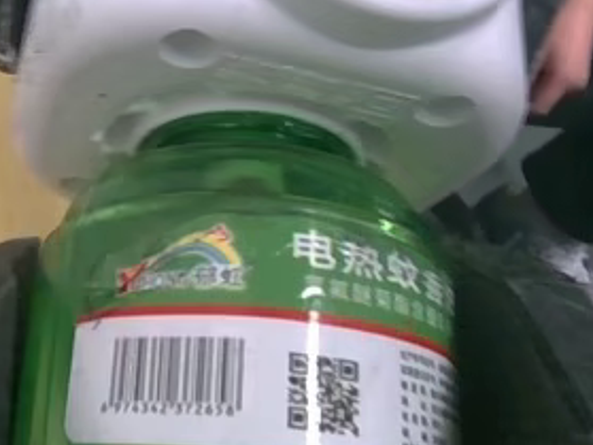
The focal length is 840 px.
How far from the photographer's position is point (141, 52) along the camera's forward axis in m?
0.075

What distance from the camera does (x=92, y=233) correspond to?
7.5 cm

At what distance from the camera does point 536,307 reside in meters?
0.076

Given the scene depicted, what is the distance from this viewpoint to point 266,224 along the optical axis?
0.236 ft

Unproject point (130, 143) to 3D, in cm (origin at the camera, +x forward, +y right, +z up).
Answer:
(8.5, -1.7, 0.8)

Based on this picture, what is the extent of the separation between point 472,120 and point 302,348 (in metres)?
0.033

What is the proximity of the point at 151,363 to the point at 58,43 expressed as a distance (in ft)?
0.104

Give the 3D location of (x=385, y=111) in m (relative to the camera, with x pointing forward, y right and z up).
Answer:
(0.084, 0.008, 0.011)

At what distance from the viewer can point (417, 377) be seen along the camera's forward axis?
0.074 m

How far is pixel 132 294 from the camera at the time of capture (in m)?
0.069

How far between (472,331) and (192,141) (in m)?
0.032

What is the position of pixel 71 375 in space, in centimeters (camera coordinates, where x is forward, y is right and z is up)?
(6.8, -1.9, -1.3)

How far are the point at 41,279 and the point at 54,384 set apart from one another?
1.3 centimetres

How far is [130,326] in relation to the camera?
2.66 inches

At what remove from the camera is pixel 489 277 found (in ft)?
0.265

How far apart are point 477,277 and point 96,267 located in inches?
1.39

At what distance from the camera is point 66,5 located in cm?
7.5

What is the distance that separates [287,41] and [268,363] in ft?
0.091
